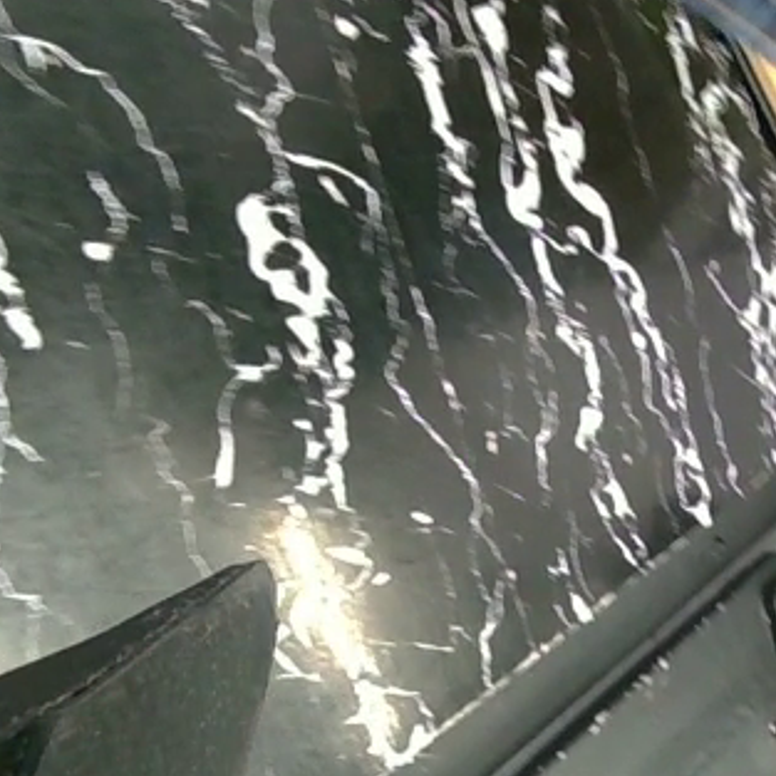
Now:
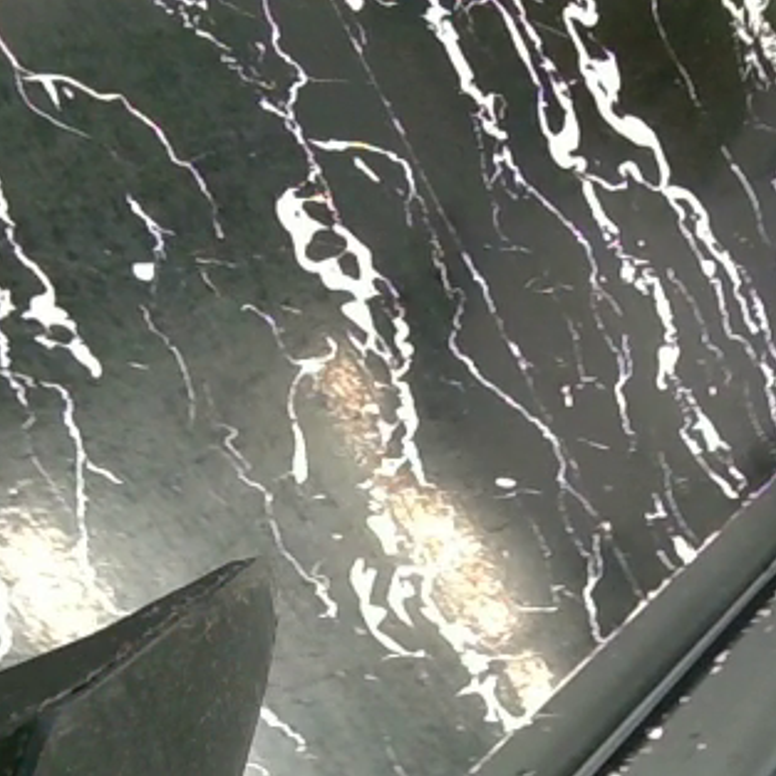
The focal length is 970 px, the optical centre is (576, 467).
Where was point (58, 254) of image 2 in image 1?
[12, 217]
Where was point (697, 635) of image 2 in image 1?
[580, 693]
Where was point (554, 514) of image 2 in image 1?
[463, 555]
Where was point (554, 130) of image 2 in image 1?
[514, 184]
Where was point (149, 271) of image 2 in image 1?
[103, 251]
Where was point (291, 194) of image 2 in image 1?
[256, 201]
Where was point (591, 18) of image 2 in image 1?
[565, 88]
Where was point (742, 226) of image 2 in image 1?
[673, 306]
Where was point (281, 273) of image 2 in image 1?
[235, 276]
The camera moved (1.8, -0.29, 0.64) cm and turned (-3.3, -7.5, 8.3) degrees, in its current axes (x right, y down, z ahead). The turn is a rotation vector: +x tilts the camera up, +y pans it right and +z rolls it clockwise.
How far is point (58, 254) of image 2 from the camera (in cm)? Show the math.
Same point in image 1: (12, 217)
Lens distortion: small
With the camera's turn undone = (12, 217) rotated by (3.3, 7.5, -8.3) degrees = (132, 247)
Disparity in x = 132 - 58 = 74 px
Pixels from centre = 132 - 576 = -444 px
Depth = (focal length · move right - pixels from centre · move ahead) / disparity = (970 · 1.8 - (-444) · 0.64) / 74 = (1746 - (-284.16)) / 74 = 2030.16 / 74 = 27.4 cm
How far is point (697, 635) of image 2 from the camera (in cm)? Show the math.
Same point in image 1: (580, 693)
Lens distortion: small
With the camera's turn undone = (580, 693) rotated by (3.3, 7.5, -8.3) degrees = (735, 625)
Disparity in x = 735 - 697 = 38 px
Pixels from centre = 735 - 576 = 159 px
Depth = (focal length · move right - pixels from centre · move ahead) / disparity = (970 · 1.8 - 159 · 0.64) / 38 = (1746 - 101.76) / 38 = 1644.24 / 38 = 43.3 cm
